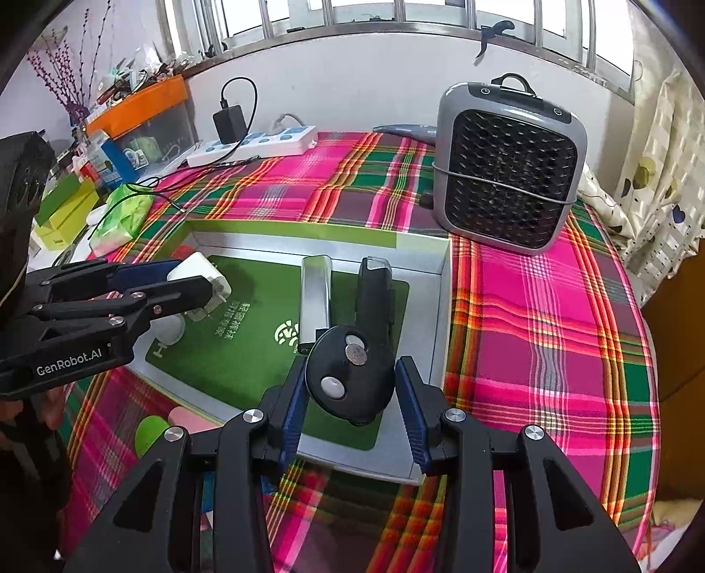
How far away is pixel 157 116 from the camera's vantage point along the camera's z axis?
38.9cm

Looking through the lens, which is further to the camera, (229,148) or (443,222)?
(229,148)

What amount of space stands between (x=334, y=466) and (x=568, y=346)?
0.572ft

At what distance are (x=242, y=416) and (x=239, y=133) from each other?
476 millimetres

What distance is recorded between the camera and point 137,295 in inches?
3.97

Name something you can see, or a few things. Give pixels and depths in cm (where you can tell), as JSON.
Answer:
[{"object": "green disc", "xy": [152, 434]}, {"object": "round black fob", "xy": [350, 379], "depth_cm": 11.1}]

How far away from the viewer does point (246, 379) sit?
0.158 meters

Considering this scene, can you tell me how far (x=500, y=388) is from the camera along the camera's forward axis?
138 millimetres

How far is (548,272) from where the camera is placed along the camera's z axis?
0.626ft

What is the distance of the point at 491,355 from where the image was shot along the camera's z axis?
0.499ft

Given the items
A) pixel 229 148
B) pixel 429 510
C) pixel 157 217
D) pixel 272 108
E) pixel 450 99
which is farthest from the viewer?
pixel 272 108

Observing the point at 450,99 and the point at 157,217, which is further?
the point at 157,217

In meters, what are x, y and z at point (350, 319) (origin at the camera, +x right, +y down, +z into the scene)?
(0.000, 0.016, 0.178)

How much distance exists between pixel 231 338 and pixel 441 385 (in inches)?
5.53

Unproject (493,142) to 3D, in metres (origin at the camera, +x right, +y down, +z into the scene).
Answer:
(0.096, -0.103, 0.142)

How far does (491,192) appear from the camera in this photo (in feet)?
0.556

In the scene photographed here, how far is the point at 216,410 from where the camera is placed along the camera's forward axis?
0.474 feet

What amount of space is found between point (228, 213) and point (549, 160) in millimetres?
315
